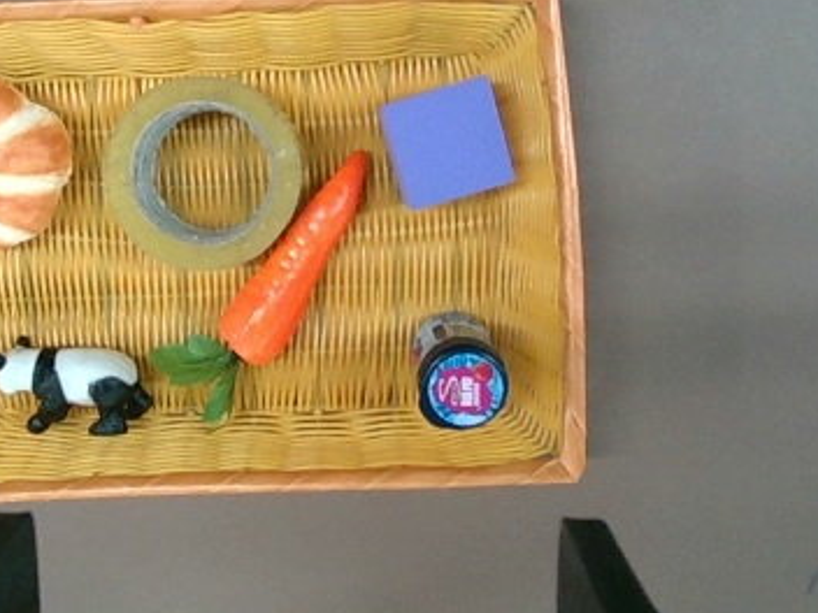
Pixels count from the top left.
From which side should air be blown at the tape to move it toward the photo's middle, right or left?
[1] right
[2] left
[2] left

If this photo were printed as a transparency, would the tape appear on the left or right when viewed face-down?
[1] right
[2] left
[1] right

